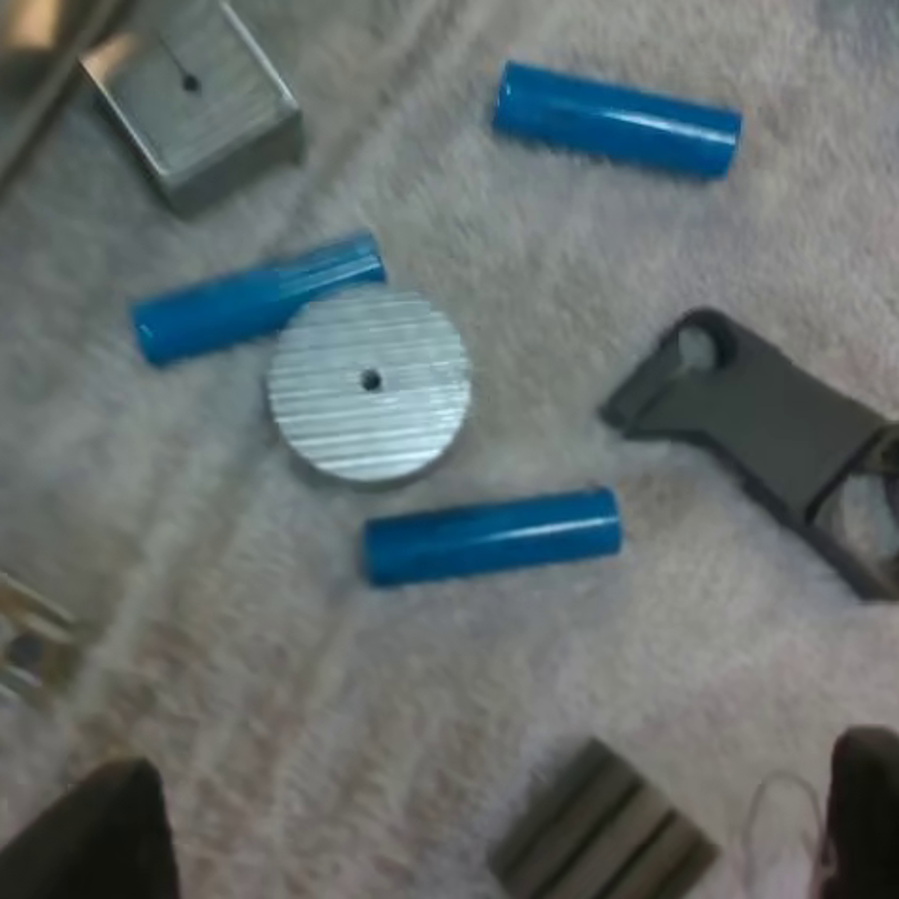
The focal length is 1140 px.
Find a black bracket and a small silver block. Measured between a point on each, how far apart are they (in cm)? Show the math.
Black bracket: pixel (807, 455), depth ≈ 29.5 cm
Small silver block: pixel (195, 97), depth ≈ 28.6 cm
Gap in the image plane ≈ 17.8 cm
Depth gap = 29.5 - 28.6 = 0.9 cm
Straight-line distance = sqrt(gap in the image plane^2 + depth gap^2) = sqrt(17.8^2 + 0.9^2) = 17.8 cm
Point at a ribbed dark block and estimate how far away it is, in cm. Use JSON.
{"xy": [600, 850], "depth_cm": 26.1}
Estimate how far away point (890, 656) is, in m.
0.305
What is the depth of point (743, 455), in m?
0.296
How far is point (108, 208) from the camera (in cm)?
31.1
